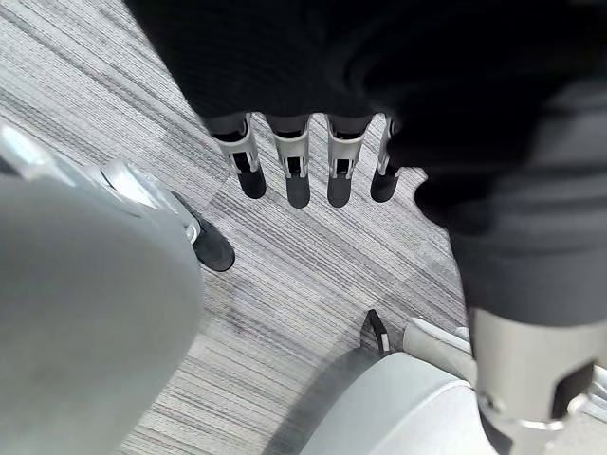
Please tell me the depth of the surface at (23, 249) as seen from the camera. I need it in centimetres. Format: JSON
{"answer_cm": 10.0}
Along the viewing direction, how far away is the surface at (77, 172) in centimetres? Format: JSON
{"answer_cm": 15.2}
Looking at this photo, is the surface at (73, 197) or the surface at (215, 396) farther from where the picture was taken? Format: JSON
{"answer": "surface at (215, 396)"}
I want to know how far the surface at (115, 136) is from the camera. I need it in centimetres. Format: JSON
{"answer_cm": 51.1}
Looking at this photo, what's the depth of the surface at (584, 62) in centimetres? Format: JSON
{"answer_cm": 4.1}
